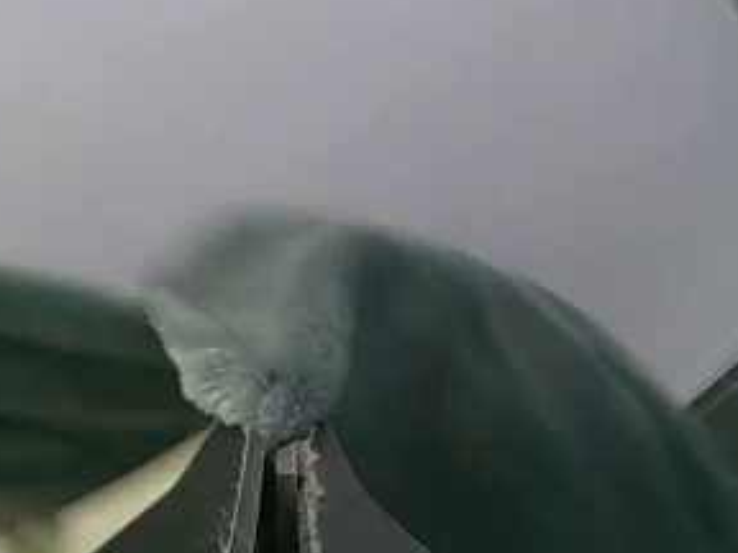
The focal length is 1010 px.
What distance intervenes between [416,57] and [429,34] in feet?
0.056

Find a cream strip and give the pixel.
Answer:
(73, 518)

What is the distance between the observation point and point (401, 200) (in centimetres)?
71.6

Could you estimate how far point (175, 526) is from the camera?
0.301 ft

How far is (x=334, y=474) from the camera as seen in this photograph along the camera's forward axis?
10.9 centimetres

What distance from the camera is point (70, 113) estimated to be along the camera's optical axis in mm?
606

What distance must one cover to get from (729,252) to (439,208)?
0.273 m

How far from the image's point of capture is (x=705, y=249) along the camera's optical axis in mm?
837

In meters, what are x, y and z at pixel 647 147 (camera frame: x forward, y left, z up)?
(0.777, -0.208, 0.097)

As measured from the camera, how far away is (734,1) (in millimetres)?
755

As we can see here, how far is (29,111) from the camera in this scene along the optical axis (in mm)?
596

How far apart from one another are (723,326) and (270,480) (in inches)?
32.64

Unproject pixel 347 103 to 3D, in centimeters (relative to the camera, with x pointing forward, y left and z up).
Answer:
(67.2, 1.6, 11.4)

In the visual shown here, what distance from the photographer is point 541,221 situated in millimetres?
767

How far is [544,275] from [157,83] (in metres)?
0.336
